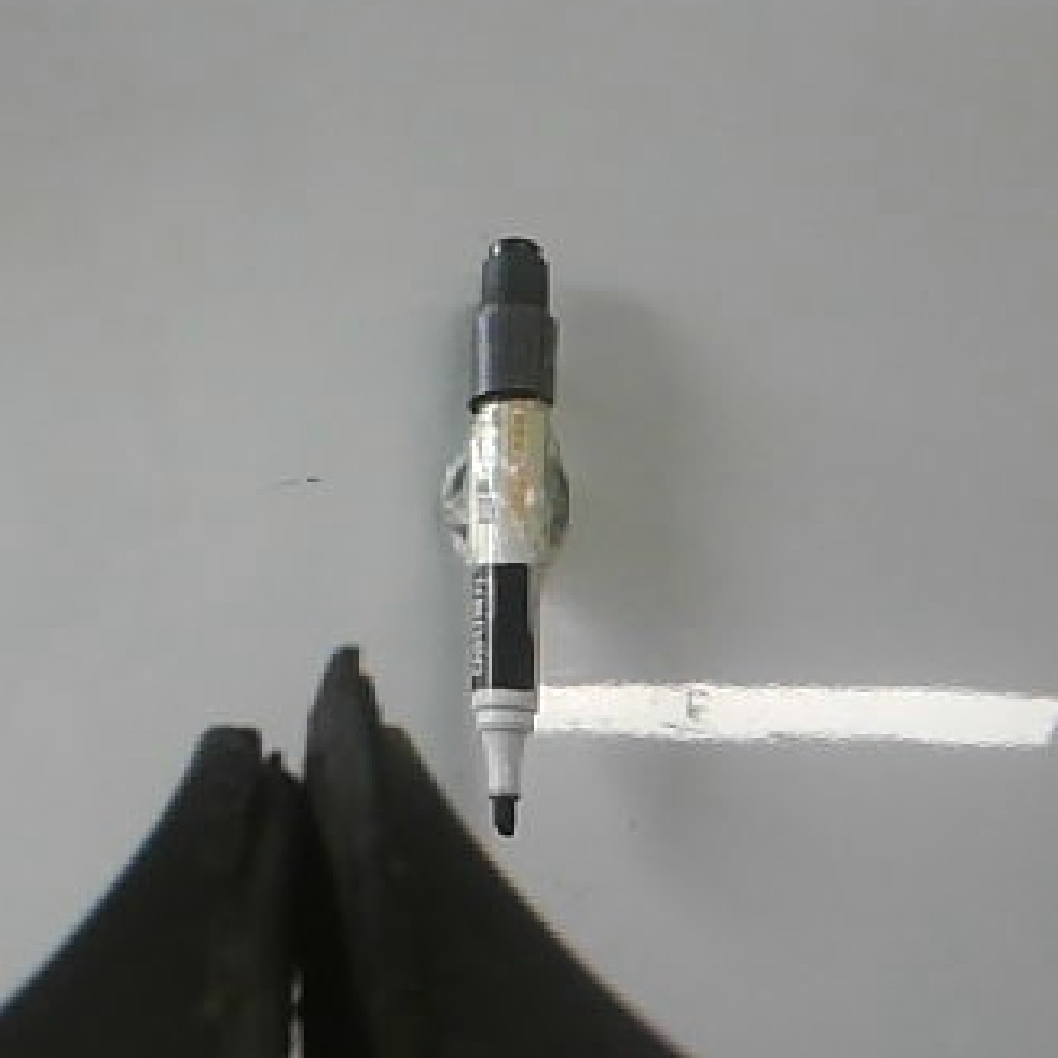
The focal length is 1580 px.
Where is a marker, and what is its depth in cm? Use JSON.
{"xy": [506, 499], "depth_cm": 35.6}
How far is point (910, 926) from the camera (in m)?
0.36
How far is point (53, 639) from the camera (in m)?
0.38
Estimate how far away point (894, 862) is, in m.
0.36
